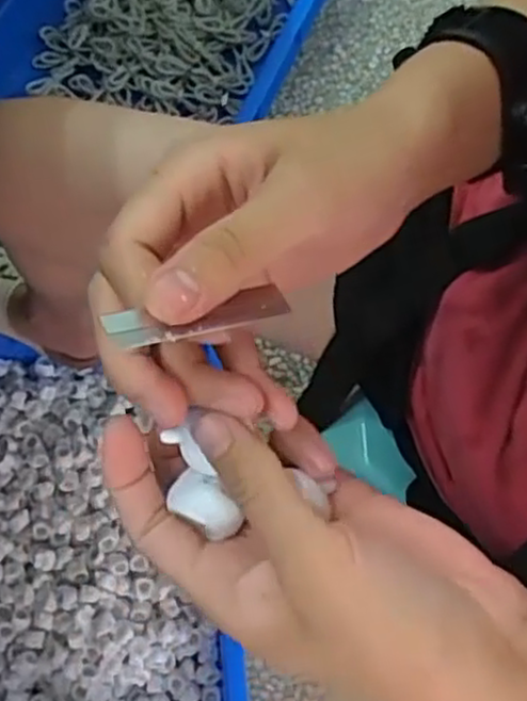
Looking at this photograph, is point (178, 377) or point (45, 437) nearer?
point (178, 377)

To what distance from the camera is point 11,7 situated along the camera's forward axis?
99.8 centimetres

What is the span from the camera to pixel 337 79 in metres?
1.134

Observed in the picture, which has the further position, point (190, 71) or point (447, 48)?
point (190, 71)

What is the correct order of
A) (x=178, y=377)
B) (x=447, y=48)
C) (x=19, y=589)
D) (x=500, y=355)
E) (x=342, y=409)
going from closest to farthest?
(x=178, y=377) < (x=447, y=48) < (x=500, y=355) < (x=342, y=409) < (x=19, y=589)

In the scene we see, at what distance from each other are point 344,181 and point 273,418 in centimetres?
7.4

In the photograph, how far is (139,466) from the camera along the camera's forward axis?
0.248 meters

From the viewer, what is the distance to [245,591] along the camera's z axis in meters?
0.227

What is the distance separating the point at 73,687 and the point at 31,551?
15.4cm

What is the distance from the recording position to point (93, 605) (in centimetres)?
84.1

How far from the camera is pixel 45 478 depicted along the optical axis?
0.892 metres

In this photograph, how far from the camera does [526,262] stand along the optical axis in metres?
0.396

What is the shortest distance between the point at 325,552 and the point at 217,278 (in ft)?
0.261

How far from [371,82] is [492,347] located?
84.6 centimetres

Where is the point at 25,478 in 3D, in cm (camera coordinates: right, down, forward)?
(-28.5, 15.4, 89.2)

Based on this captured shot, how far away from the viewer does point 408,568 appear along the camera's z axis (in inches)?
8.64

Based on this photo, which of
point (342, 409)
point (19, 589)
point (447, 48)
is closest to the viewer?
point (447, 48)

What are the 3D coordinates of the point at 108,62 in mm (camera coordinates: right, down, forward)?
(-226, -421, 1077)

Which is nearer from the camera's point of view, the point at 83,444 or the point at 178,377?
the point at 178,377

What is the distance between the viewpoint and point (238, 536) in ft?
0.819

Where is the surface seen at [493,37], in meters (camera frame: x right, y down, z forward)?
(0.087, -0.119, 0.294)

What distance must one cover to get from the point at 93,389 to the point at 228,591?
74.0 cm

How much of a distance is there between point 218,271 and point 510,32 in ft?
0.573
